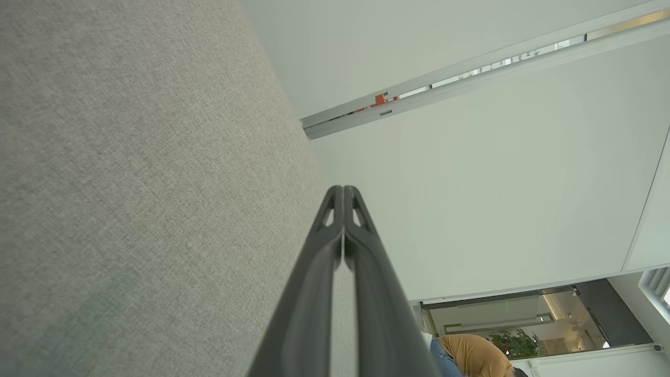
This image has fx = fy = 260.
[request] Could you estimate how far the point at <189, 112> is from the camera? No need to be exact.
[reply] Roughly 20 cm from the viewpoint.
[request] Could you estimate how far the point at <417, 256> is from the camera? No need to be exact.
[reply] Roughly 104 cm from the viewpoint.
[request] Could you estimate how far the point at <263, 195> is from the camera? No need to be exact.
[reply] Roughly 26 cm from the viewpoint.
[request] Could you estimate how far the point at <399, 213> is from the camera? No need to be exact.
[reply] Roughly 92 cm from the viewpoint.
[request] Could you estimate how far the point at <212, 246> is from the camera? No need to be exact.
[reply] Roughly 19 cm from the viewpoint.
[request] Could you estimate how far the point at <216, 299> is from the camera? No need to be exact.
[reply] Roughly 18 cm from the viewpoint.
